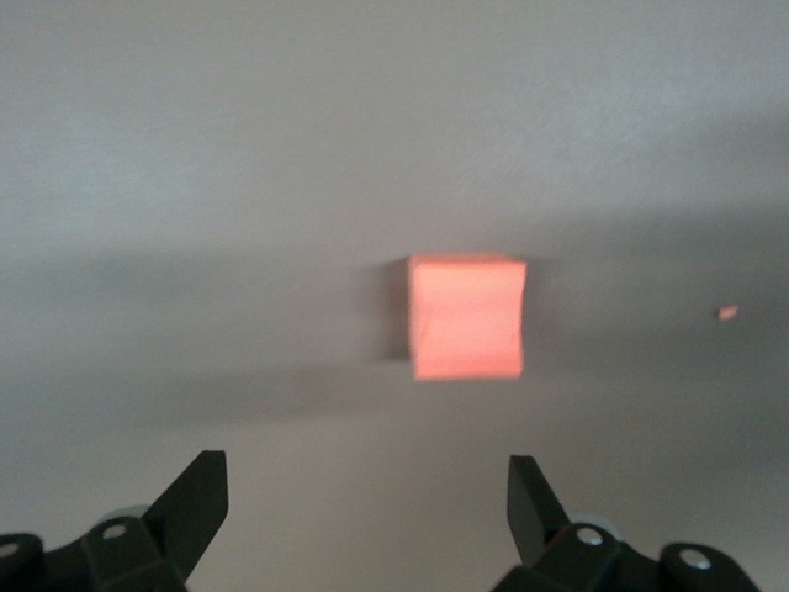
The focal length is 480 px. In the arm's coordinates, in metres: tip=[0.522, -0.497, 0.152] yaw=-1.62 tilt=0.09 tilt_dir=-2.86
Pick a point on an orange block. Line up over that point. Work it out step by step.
Orange block: pixel (466, 296)
Where the gripper would land: (376, 356)
Offset right in the picture ≈ 0.050 m
Offset up in the picture ≈ 0.049 m
Picture right, in the arm's axes = (cos(yaw), sin(yaw)) = (cos(-1.62), sin(-1.62)) = (-0.049, -0.999)
Picture up, in the arm's axes = (-sin(yaw), cos(yaw)) = (0.999, -0.049)
Move = offset right · picture right + offset up · picture up = 0.050 · (-0.049, -0.999) + 0.049 · (0.999, -0.049) = (0.047, -0.052) m
New position = tip + move = (0.522, -0.497) + (0.047, -0.052) = (0.569, -0.549) m
Length of the move = √(0.047² + (-0.052)²) = 0.070 m
Lined up before moving (within 0.02 m)? 0.070 ≥ 0.02, so no
